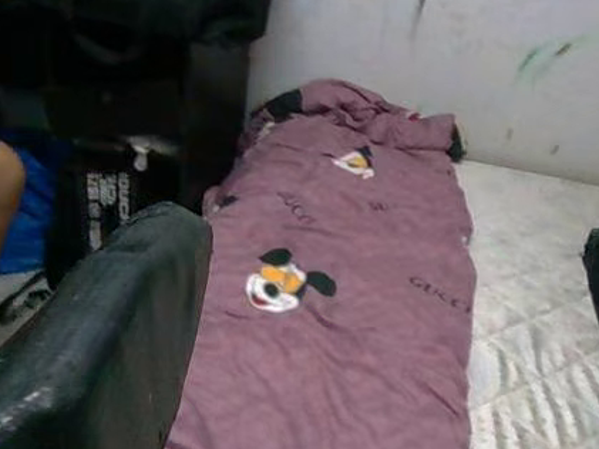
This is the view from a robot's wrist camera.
Comparing the surface at <343, 195> with the surface at <133, 291>, the nearer to the camera is the surface at <133, 291>.
Seen from the camera, the surface at <438, 14> lies at a depth of 127.7 cm.
A string stretched from the surface at <207, 26> to the surface at <483, 184> would measure 65.9 cm.
Between the surface at <285, 262> and the surface at <207, 26>, the one that lies farther from the camera is the surface at <207, 26>.
The estimated depth of the surface at <483, 184> from the camera is 124.3 cm.
